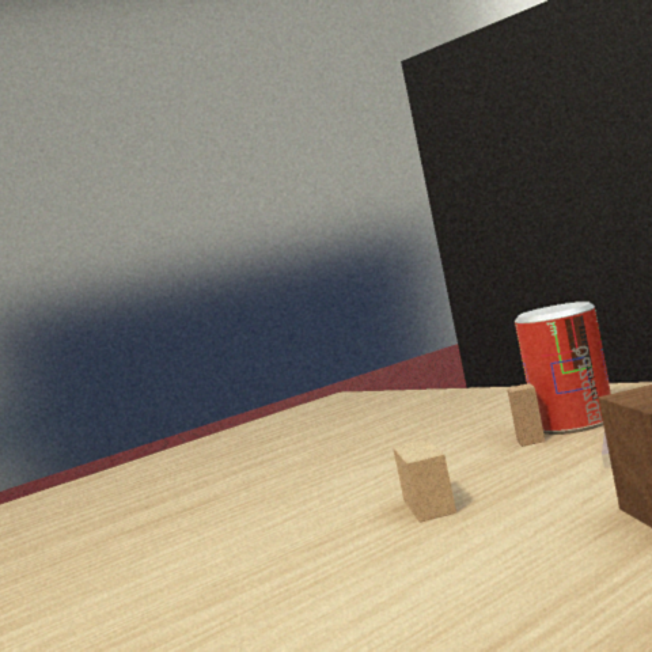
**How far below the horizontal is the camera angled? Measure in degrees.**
4

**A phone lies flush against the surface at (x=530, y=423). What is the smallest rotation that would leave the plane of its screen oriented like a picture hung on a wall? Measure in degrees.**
0

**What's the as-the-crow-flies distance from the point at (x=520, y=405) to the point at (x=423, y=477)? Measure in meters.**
0.187

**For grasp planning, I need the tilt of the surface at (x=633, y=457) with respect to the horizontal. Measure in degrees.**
90

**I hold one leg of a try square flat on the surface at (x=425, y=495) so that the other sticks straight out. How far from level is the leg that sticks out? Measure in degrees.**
0

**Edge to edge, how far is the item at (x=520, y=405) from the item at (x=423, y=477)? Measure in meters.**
0.124

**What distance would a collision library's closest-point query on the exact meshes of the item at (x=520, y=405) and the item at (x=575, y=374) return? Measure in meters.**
0.006

